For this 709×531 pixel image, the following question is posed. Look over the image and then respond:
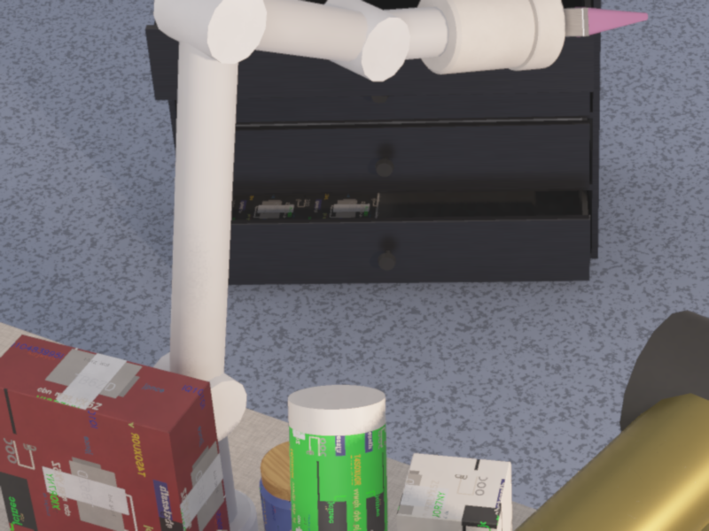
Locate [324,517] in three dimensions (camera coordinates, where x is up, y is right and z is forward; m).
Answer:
(-0.142, -0.017, 1.124)

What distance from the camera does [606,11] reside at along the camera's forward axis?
1.629m

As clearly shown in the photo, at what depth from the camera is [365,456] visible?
112.1 cm

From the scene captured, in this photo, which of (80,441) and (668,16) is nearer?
(80,441)

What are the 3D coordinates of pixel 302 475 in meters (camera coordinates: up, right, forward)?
(-0.119, -0.029, 1.127)

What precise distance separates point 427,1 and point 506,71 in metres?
1.098

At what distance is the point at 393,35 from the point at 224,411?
0.321 meters

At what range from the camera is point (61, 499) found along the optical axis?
1.464 metres

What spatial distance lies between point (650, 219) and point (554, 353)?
37.3 centimetres

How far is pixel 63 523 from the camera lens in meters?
1.479

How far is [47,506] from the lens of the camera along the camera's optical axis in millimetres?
1476

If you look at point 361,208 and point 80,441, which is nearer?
point 80,441

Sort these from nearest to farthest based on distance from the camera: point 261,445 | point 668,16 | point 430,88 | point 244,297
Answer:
point 261,445 < point 430,88 < point 244,297 < point 668,16

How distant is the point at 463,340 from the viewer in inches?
114.97

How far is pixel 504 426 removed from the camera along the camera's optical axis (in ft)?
9.052

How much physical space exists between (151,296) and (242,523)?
1.512 metres

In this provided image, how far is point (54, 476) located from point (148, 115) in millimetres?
2086

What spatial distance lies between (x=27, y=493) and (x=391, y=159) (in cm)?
155.3

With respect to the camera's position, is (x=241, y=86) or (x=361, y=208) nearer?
(x=241, y=86)

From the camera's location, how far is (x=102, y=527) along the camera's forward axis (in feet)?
4.796

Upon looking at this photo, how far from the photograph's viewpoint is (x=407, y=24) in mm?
1571

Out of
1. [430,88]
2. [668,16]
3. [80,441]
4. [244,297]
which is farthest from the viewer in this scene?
[668,16]

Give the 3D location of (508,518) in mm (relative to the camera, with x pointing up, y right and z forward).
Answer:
(-177, 108, 1392)
